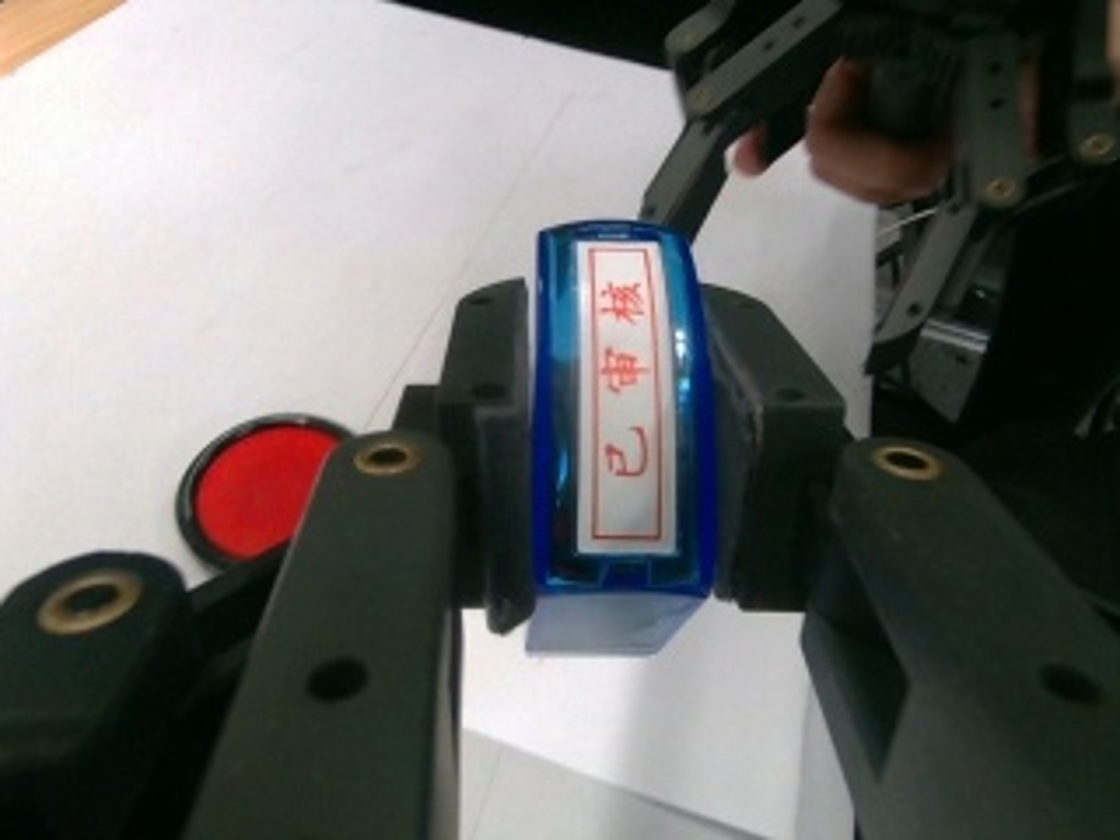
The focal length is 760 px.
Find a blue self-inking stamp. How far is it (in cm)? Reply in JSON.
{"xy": [621, 379], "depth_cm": 9.6}
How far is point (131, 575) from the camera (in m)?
0.063
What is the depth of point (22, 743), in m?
0.047
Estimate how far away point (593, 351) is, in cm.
9.7
